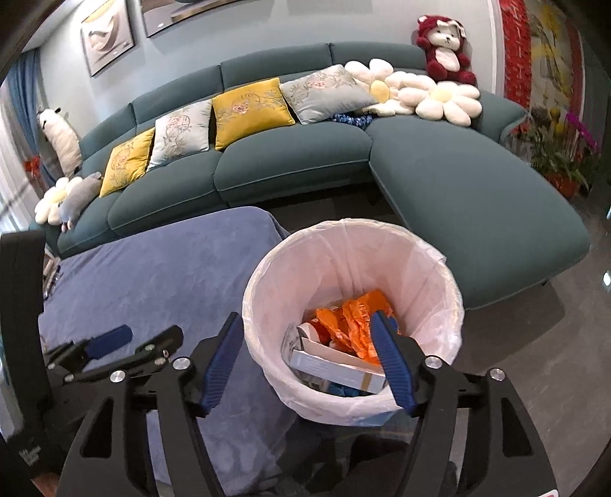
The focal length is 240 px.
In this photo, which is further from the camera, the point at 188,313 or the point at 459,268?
the point at 459,268

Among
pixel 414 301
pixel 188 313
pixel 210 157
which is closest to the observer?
pixel 414 301

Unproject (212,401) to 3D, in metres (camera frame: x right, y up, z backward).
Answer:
(-0.035, -0.053, -0.070)

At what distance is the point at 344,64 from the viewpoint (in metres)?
1.125

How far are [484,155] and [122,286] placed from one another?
1272mm

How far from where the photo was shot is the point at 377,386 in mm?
275

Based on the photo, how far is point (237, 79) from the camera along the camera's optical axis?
44.88 inches

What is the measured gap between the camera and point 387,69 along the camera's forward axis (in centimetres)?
106.7

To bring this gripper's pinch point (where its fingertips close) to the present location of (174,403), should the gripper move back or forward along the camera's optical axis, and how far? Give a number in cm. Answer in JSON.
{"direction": "back", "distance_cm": 7.3}

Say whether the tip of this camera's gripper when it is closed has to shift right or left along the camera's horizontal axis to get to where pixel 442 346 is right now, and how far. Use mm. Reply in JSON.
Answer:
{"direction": "right", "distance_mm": 130}

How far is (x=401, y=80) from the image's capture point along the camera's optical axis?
1049 mm

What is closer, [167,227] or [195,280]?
[195,280]

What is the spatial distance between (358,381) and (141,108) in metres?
1.937

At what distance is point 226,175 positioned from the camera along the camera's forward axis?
931mm

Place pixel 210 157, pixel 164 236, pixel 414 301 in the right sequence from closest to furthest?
pixel 414 301 < pixel 164 236 < pixel 210 157

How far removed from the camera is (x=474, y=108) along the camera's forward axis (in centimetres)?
85.7

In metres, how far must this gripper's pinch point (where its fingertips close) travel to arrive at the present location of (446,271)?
0.209

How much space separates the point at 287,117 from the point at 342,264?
101.3 cm

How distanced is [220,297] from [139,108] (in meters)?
1.700

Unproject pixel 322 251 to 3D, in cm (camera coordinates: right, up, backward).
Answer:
(2.3, 0.9, -35.3)

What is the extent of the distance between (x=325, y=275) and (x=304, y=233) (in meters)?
0.094

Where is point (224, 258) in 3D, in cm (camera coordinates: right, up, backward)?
(-16.4, -0.2, -45.0)

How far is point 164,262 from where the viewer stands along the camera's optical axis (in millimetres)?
473

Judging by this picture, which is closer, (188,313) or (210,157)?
(188,313)

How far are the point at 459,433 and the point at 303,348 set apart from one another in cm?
64.7

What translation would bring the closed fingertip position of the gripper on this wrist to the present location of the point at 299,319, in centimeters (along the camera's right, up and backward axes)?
(-1.3, -7.1, -27.0)

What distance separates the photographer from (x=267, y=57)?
1.077 meters
